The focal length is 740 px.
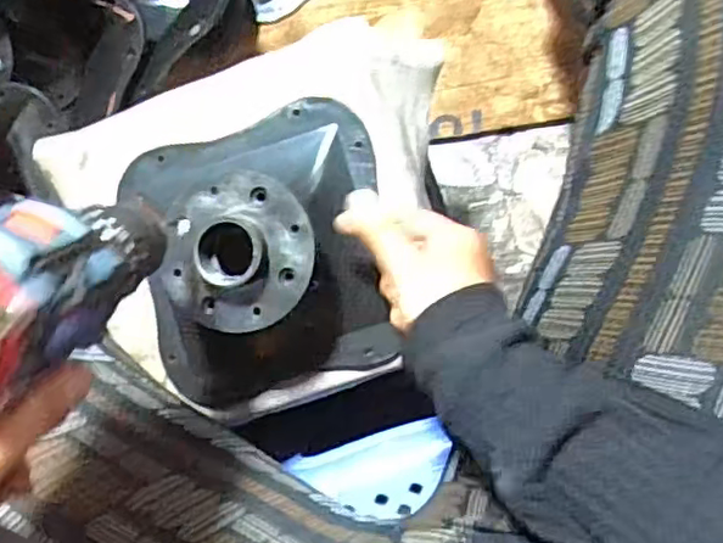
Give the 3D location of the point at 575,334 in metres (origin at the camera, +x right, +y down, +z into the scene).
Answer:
(0.108, 0.032, 0.376)

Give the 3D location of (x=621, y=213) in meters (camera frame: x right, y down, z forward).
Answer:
(0.125, -0.028, 0.357)

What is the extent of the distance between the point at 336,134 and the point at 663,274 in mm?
252

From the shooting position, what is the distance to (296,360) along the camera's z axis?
52.3cm

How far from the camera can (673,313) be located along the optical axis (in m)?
0.337

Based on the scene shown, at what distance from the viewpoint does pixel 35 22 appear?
0.670 metres

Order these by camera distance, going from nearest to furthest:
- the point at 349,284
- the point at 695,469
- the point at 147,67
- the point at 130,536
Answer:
1. the point at 695,469
2. the point at 130,536
3. the point at 349,284
4. the point at 147,67

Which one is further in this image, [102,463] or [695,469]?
[102,463]

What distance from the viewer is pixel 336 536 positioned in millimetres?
450

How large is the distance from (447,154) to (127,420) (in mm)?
443

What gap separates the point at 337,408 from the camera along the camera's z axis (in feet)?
2.006

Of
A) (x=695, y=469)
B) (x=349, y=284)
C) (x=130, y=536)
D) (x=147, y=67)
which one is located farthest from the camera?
(x=147, y=67)

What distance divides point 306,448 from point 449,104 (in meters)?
0.378

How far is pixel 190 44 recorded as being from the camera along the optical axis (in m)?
0.671

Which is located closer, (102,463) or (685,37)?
(685,37)

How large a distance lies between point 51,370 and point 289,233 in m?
0.190

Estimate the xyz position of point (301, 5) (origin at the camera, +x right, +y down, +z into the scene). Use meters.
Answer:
(-0.063, -0.278, 0.776)

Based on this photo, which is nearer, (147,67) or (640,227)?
(640,227)

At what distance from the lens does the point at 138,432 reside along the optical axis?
45.3 cm

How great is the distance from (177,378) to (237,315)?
108 mm

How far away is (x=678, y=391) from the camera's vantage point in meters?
0.342

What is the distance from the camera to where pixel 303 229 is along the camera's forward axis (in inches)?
17.50

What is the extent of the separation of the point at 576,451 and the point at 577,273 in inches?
3.56
